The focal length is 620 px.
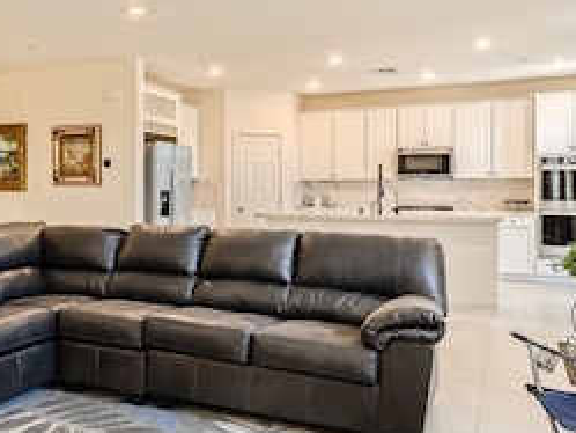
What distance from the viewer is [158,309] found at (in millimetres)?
3757

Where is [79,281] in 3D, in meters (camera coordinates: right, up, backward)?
(-1.50, -0.46, -4.23)

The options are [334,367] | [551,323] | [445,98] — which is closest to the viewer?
[334,367]

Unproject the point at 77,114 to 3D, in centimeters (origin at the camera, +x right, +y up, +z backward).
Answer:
(-246, 118, -681)

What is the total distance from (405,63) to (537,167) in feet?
7.77

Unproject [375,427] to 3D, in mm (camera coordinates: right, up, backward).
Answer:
(383, -991, -3073)

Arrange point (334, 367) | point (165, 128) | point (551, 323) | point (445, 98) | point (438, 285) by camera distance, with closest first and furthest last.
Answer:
point (334, 367)
point (438, 285)
point (551, 323)
point (165, 128)
point (445, 98)

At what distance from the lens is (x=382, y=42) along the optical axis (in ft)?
20.5

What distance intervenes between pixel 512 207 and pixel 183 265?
6.11 m

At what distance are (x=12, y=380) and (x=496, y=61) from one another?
616 cm

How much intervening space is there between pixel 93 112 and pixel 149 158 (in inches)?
32.2

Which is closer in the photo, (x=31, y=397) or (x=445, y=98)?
(x=31, y=397)

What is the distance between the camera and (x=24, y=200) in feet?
23.5

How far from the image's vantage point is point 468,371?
442 centimetres

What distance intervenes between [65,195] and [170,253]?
333 centimetres

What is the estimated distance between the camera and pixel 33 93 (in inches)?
277

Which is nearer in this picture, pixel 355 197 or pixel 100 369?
pixel 100 369

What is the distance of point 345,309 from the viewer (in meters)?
3.68

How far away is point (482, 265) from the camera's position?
21.7 feet

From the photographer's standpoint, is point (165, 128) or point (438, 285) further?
point (165, 128)

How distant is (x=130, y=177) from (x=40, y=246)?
7.47 ft

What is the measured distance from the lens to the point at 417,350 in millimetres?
3030

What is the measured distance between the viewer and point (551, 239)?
8.39 m
